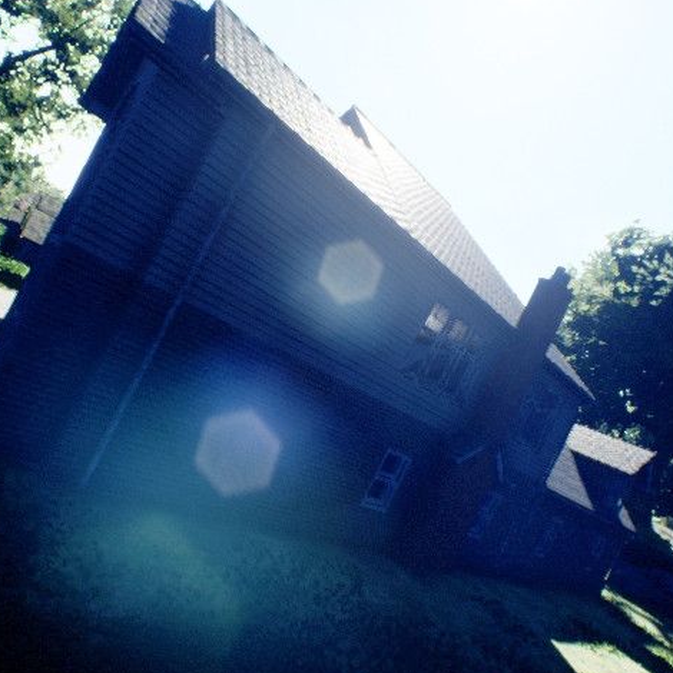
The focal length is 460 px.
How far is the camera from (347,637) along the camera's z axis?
23.7 ft

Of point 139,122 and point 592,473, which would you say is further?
point 592,473

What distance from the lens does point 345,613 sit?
7.85 m

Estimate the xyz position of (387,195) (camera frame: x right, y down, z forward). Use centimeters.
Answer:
(113, -320, 1063)

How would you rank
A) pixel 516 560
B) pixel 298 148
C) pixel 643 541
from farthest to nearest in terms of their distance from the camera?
pixel 643 541, pixel 516 560, pixel 298 148

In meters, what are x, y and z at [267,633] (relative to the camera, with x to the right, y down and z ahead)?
(-0.99, 4.23, 6.34)

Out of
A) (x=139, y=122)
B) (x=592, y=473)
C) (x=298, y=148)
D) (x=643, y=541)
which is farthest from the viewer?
(x=643, y=541)

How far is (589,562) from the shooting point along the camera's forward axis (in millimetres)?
21484

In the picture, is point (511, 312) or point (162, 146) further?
point (511, 312)

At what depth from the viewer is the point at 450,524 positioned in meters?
12.8

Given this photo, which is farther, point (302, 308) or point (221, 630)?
point (302, 308)

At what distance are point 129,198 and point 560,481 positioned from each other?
17.8m

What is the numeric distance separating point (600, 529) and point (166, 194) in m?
22.3

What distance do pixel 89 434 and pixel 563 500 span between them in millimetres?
16143

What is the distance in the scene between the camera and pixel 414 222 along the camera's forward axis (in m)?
11.1

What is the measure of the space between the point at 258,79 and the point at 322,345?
16.6 feet

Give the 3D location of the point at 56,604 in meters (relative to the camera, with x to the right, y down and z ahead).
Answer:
(-3.17, 3.04, 4.88)

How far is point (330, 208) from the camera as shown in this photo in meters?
8.95

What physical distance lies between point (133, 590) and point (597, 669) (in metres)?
12.5

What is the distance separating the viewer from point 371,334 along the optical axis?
1032cm

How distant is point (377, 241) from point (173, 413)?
17.6 feet

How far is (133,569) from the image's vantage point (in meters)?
5.96

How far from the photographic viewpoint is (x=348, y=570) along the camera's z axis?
941cm
